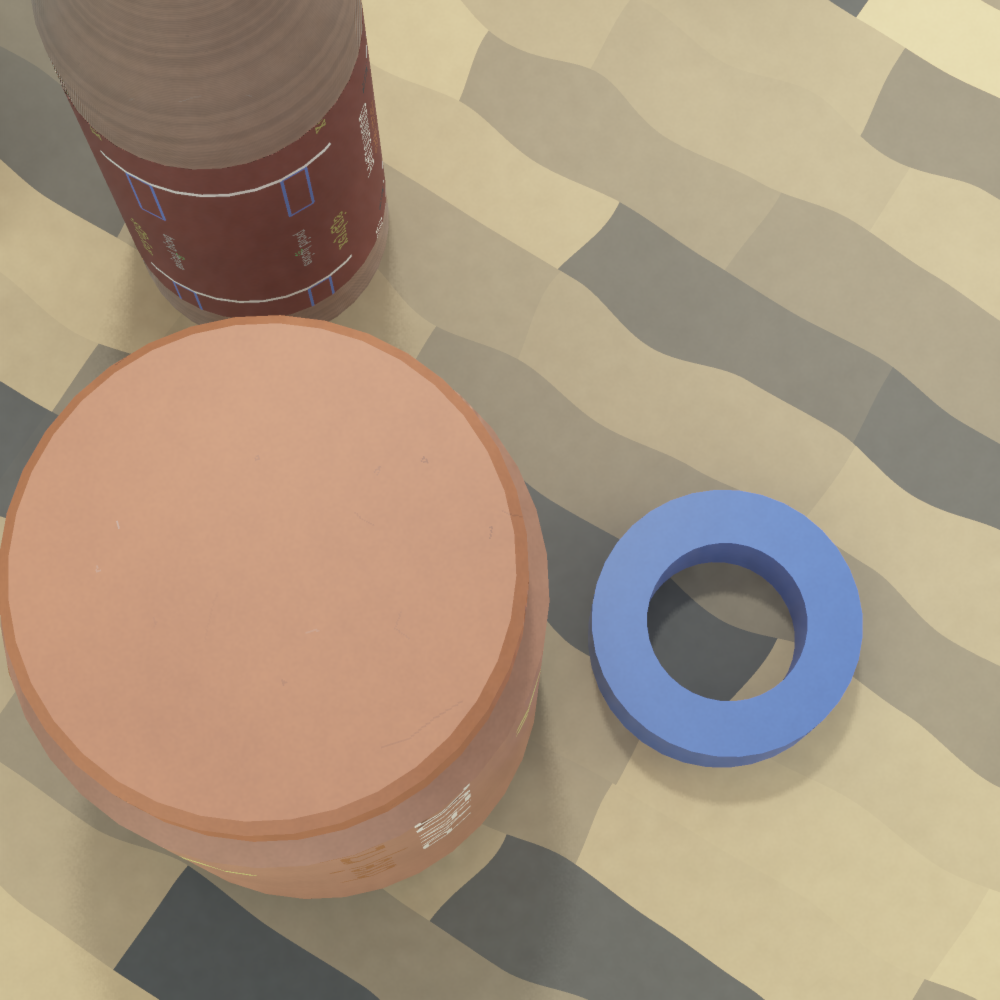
distance camera to the jar near (278, 604) = 336 millimetres
pixel (142, 124) camera distance = 358 millimetres
line length the jar near (278, 604) to pixel (899, 248) = 196 millimetres
camera depth of pixel (128, 611) = 336 millimetres
pixel (920, 498) depth from viewpoint = 460 millimetres
depth to pixel (403, 449) = 342 millimetres
pixel (957, 902) depth = 441 millimetres
